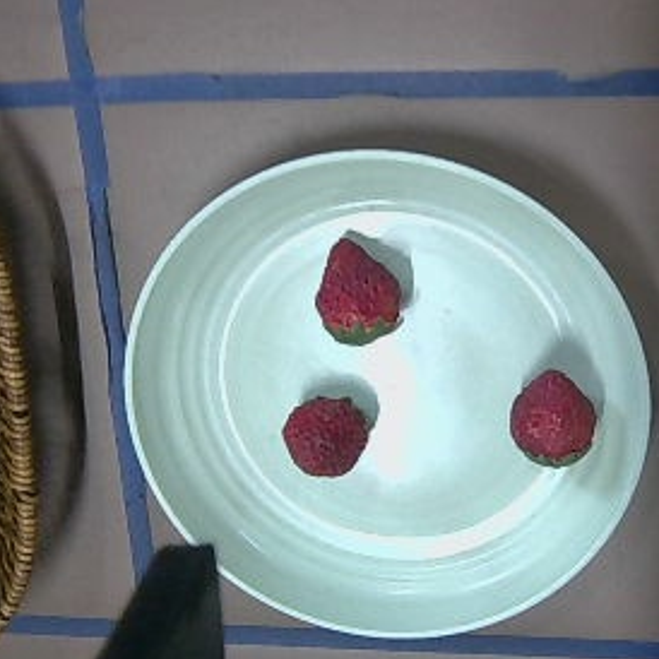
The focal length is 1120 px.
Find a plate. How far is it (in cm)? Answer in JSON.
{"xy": [446, 532], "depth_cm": 45.0}
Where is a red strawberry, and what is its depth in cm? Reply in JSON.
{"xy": [554, 417], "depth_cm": 40.4}
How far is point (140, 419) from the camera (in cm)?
43.0
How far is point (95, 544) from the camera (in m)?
0.48
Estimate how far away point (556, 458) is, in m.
0.41
